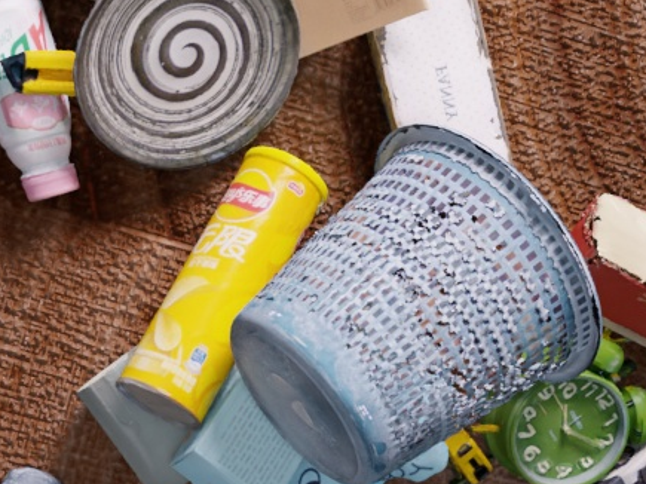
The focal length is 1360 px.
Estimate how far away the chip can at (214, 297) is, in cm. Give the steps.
Opposite edges: (295, 155), (153, 412)
True size across the view: about 21.8 cm
Apparent size = sqrt((295 - 153)^2 + (412 - 155)^2) = 294 px
Depth = focal length * true size / apparent size = 1360 * 21.8 / 294 = 100.8 cm
